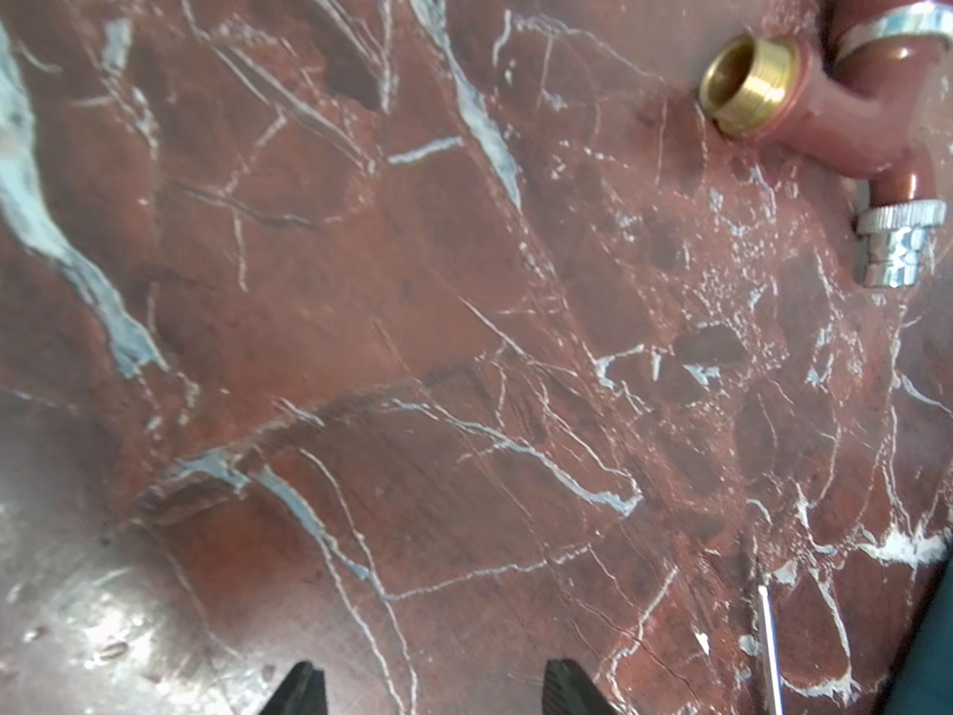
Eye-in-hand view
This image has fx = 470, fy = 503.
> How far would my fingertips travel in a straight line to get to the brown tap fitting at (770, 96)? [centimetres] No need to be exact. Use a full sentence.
The brown tap fitting at (770, 96) is located 18 centimetres from the end effector's fingertips.
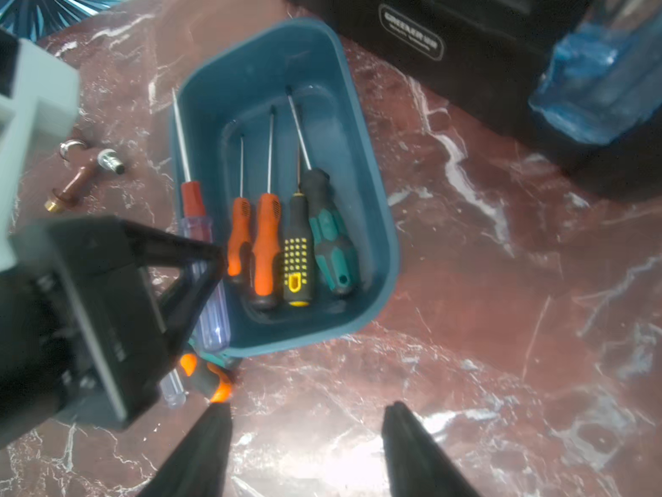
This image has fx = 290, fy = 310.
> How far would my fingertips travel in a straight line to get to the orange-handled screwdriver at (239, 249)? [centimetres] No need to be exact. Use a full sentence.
The orange-handled screwdriver at (239, 249) is located 19 centimetres from the end effector's fingertips.
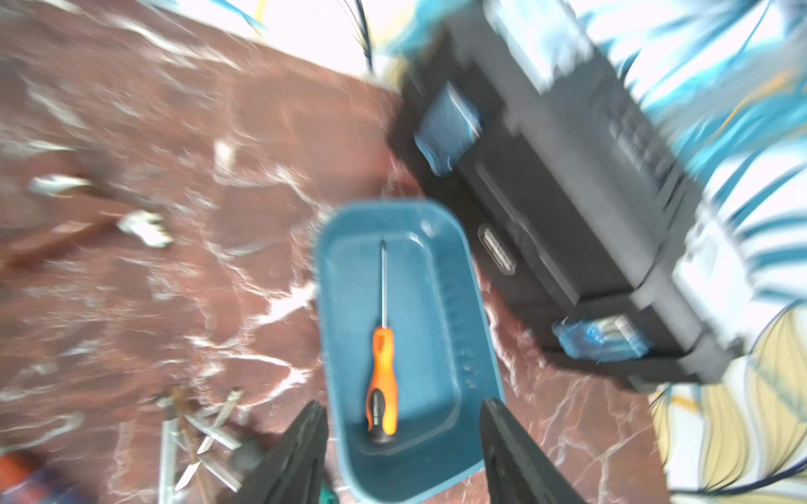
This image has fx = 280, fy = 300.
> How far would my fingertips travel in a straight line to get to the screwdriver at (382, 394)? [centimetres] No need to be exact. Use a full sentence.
The screwdriver at (382, 394) is located 21 centimetres from the end effector's fingertips.
